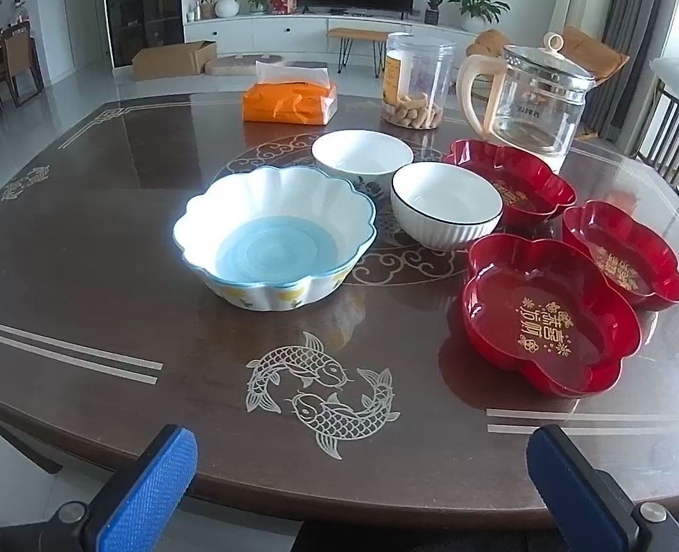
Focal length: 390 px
(1) Which is the more faraway one, the spot at <314, 7> or the spot at <97, 57>?
Solution: The spot at <97, 57>.
(2) Identify the one closer to the camera: the spot at <175, 137> or the spot at <171, 380>.
Solution: The spot at <171, 380>.
(3) Give the depth of the spot at <459, 368> relative to the camera. Report lengths in centimeters.
Solution: 29.4 cm.
(4) Give me the depth of the spot at <464, 361>. Report lengths in centimeters.
Solution: 30.0 cm.
(5) What's the camera's distance to the spot at <85, 330> (centimeters)?
Solution: 30.6 cm.
